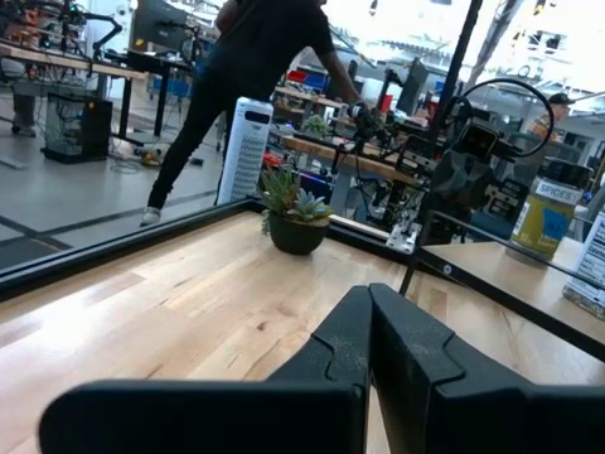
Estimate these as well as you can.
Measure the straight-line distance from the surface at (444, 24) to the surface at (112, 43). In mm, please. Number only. 2999
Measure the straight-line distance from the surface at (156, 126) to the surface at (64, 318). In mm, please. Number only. 4070
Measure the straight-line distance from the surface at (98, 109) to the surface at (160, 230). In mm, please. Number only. 3344
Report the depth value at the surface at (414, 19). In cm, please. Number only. 399.8
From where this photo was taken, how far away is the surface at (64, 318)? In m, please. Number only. 0.377
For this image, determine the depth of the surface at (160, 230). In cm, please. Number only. 58.0
